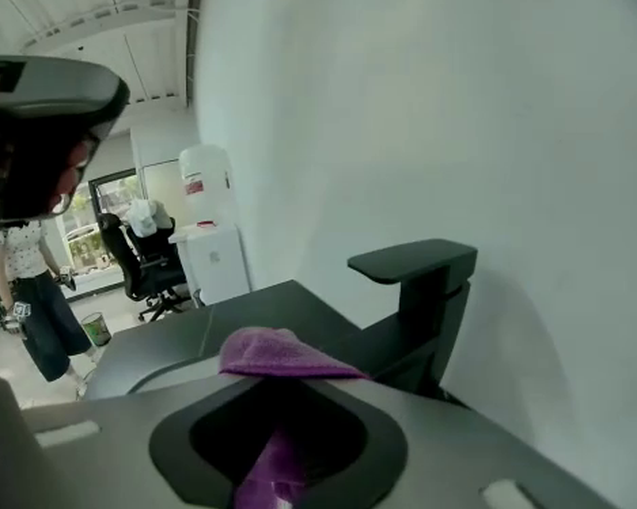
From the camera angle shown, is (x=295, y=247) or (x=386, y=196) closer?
(x=386, y=196)

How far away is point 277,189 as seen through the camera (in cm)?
52.3

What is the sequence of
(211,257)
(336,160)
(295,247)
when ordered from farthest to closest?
1. (211,257)
2. (295,247)
3. (336,160)

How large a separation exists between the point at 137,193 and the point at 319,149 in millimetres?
3787

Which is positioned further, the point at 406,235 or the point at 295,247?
the point at 295,247

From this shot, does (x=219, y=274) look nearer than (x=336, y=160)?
No

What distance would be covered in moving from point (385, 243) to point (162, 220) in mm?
2261

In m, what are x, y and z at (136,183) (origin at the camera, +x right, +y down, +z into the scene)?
(-2.978, -1.239, 2.571)

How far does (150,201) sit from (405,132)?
2.296 m

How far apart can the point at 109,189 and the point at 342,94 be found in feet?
13.836

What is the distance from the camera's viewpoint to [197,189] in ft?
3.217

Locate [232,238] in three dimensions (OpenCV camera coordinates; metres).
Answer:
(-0.470, -0.094, 1.069)

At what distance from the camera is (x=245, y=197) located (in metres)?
0.847

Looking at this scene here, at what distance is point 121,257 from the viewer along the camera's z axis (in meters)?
1.393

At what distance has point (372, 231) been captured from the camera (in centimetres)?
28.3

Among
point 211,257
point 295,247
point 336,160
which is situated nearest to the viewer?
point 336,160

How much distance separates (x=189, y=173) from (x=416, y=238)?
117.4 cm

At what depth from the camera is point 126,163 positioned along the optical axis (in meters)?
2.443

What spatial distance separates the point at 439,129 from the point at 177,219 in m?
3.390

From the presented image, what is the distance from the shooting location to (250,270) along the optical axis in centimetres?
111.1

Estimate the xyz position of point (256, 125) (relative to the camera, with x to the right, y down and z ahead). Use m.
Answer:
(-0.177, -0.389, 0.543)

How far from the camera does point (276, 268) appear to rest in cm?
69.1

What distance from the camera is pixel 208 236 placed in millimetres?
1013
